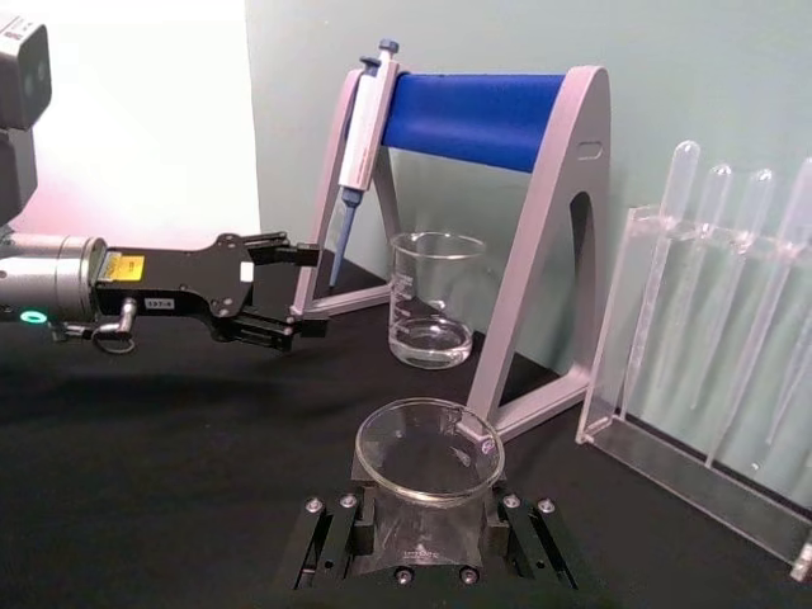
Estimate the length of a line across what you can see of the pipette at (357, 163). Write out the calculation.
True span ≈ 2.9 cm
Edges: (343, 161), (373, 166)
Span in the image = √((373 − 343)² + (166 − 161)²) = 30 px
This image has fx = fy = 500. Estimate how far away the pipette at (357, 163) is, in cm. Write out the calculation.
Depth = focal length × true span / span in the image = 500 × 2.9 / 30 = 48.3 cm
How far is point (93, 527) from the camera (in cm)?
29.7
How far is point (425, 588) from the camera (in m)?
0.099
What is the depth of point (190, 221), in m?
1.030
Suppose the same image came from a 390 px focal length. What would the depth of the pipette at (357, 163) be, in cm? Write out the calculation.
Depth = focal length × true span / span in the image = 390 × 2.9 / 30 = 37.7 cm
